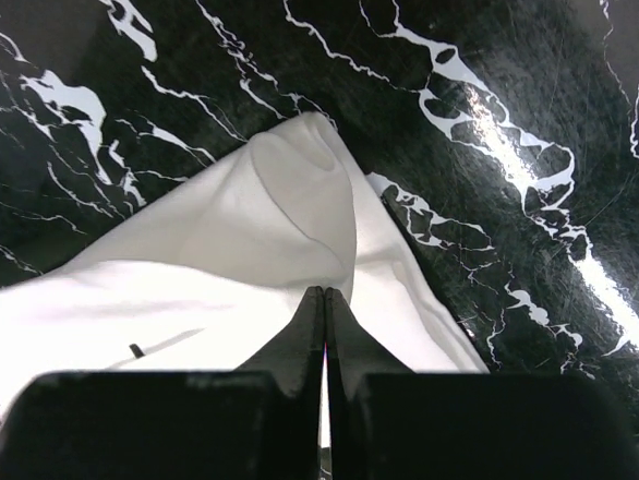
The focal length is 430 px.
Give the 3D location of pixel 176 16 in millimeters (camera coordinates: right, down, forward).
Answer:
(-56, -88, 168)

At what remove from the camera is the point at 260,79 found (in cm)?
17.6

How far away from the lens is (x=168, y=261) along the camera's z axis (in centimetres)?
21.2

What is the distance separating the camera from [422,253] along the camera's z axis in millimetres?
209

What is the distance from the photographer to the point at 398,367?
0.268 feet

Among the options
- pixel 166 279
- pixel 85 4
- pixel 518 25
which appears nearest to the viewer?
pixel 518 25

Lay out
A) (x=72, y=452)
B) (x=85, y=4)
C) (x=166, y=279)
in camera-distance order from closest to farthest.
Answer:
(x=72, y=452) < (x=85, y=4) < (x=166, y=279)

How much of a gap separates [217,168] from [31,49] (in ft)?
0.31

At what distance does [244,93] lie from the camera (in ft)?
0.59

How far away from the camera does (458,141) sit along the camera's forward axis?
174mm

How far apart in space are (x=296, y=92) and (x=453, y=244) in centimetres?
10.0

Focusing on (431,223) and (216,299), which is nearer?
(431,223)

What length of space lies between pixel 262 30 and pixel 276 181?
2.36 inches

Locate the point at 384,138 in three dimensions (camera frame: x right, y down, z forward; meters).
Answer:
(0.027, -0.043, 0.180)

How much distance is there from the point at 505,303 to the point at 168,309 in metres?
0.18

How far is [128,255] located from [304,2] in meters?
0.15

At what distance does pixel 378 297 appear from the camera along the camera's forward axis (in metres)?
0.21

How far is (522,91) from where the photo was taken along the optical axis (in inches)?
6.25

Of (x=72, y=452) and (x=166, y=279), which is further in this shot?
(x=166, y=279)

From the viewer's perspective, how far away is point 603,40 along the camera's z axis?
0.475ft

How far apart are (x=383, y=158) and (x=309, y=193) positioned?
1.40 inches

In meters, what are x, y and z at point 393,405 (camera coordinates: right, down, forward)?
(0.006, 0.013, 0.032)

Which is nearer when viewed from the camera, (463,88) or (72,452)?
(72,452)
